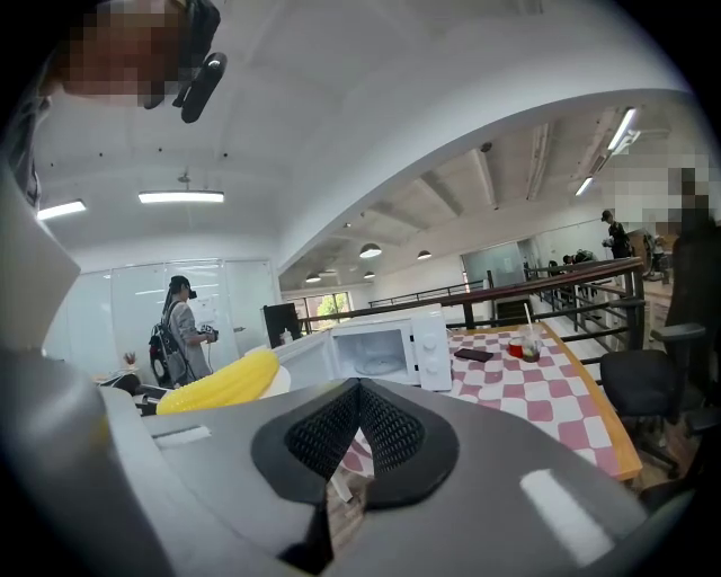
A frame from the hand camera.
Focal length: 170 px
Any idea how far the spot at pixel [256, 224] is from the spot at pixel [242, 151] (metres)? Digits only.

1.46

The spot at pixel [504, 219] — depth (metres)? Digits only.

3.67

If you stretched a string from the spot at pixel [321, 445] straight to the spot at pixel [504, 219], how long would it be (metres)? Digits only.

5.71

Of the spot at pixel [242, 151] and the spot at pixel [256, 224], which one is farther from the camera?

spot at pixel [256, 224]

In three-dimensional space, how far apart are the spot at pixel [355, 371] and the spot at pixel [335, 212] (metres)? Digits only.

1.81

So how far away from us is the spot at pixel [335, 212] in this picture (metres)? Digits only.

1.92

